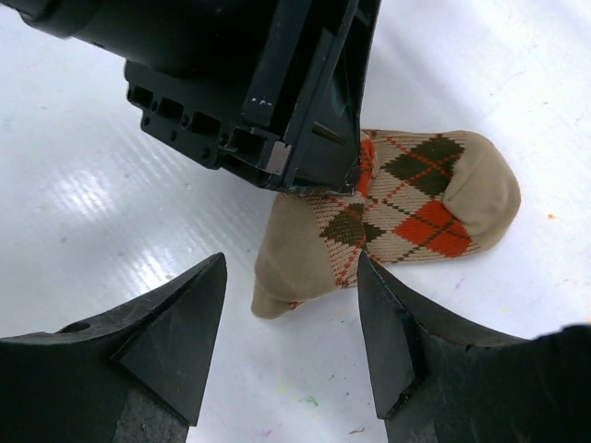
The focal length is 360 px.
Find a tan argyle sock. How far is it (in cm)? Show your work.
Location: (438, 197)
Edges: (262, 242), (506, 164)
Size in pixels = √((506 − 262)² + (242 − 164)²) = 256 px
Real size ≈ 14.1 cm
Distance from the camera = focal length × real size / size in pixels = 360 × 14.1 / 256 = 19.8 cm
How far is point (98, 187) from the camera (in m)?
0.21
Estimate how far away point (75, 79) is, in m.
0.22
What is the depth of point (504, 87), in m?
0.23
